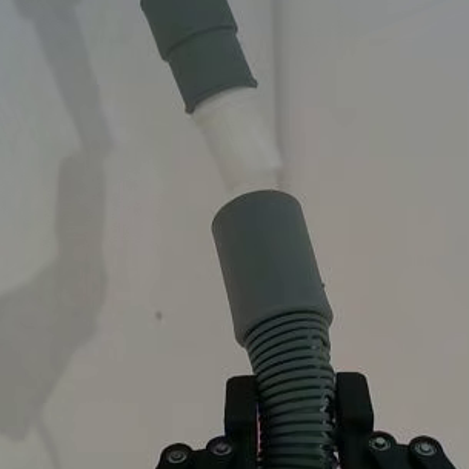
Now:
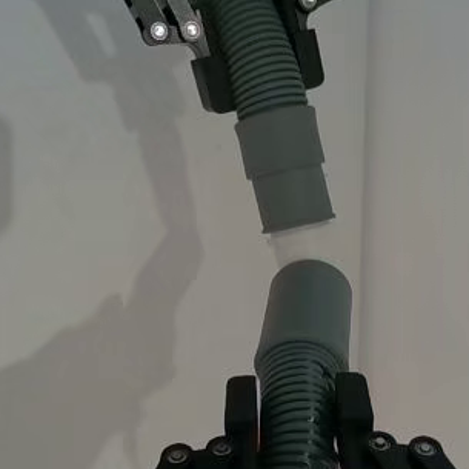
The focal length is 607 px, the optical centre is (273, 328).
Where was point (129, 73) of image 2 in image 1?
out of view
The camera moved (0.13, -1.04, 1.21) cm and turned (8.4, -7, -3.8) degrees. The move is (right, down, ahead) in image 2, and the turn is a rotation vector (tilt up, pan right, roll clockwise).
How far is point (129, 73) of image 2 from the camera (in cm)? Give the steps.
In image 1: out of view, so can't triangulate
Depth ≈ 29.4 cm
